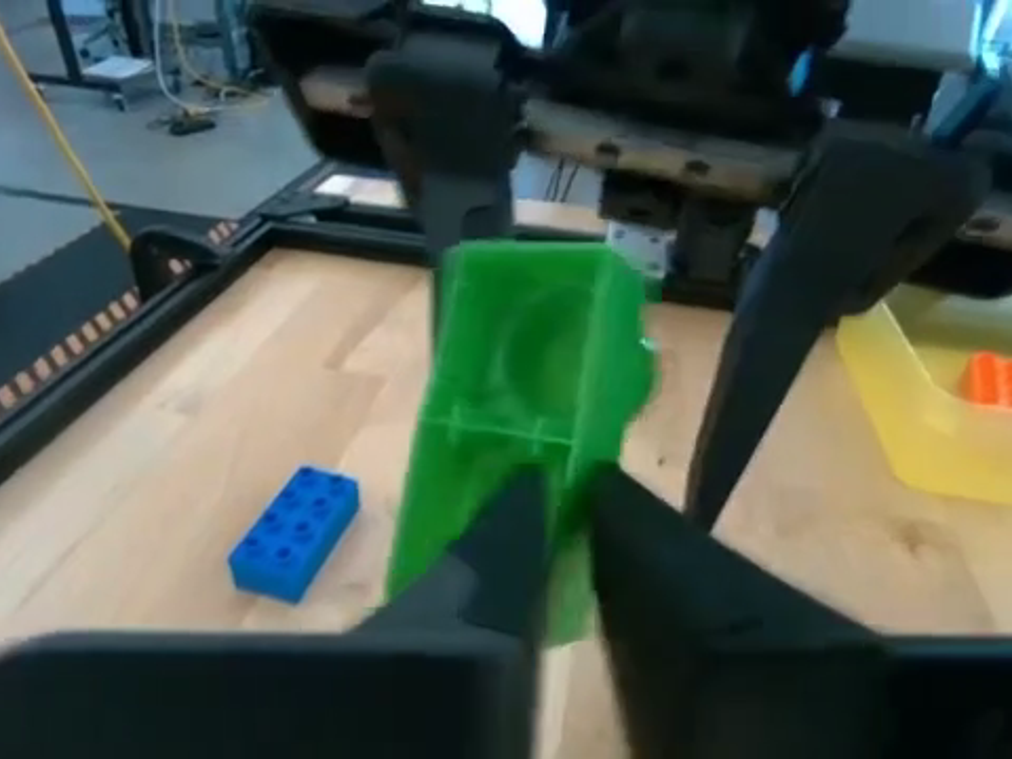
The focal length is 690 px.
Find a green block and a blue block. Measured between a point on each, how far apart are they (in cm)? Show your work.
Green block: at (542, 361), depth ≈ 11.5 cm
Blue block: at (279, 555), depth ≈ 29.7 cm
Gap in the image plane ≈ 12.9 cm
Depth gap = 29.7 − 11.5 = 18.2 cm
Straight-line distance = √(gap in the image plane² + depth gap²) = √(12.9² + 18.2²) = 22.3 cm
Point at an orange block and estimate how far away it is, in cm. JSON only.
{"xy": [996, 386], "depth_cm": 42.8}
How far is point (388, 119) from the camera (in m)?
0.144
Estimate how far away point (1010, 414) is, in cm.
33.1
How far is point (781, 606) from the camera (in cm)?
6.2
